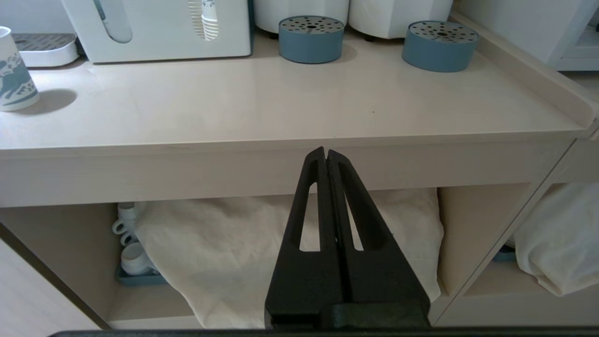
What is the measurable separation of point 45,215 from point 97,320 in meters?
0.274

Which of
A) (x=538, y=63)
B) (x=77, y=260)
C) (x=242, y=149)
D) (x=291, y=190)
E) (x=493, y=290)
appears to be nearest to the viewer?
(x=242, y=149)

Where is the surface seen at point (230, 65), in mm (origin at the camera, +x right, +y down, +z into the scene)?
(-115, -181, 519)

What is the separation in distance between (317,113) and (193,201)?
393mm

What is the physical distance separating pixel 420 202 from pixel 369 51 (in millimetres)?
351

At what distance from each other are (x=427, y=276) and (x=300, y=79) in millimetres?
553

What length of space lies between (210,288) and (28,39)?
1.918ft

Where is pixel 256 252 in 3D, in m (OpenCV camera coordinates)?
(-0.091, 0.178, 0.671)

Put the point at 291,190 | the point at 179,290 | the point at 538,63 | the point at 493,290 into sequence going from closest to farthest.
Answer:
the point at 291,190, the point at 538,63, the point at 179,290, the point at 493,290

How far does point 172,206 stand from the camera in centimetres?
65.7

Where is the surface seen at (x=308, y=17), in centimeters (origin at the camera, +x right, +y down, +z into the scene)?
(1.9, -29.0, 57.1)

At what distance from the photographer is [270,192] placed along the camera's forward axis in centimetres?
42.0

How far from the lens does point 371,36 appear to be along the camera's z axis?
0.636 metres

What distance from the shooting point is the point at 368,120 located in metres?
0.393

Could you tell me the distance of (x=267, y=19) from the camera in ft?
1.961

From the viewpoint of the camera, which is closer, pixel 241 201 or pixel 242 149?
pixel 242 149

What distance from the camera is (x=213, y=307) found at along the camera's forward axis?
0.681 metres

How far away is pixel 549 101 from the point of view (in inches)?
16.99

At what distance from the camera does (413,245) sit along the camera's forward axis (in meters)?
0.698

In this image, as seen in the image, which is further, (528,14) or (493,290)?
(493,290)

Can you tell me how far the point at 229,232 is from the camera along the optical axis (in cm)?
66.2

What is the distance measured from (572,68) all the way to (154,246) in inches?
33.08

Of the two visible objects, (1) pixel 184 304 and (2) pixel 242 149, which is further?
(1) pixel 184 304
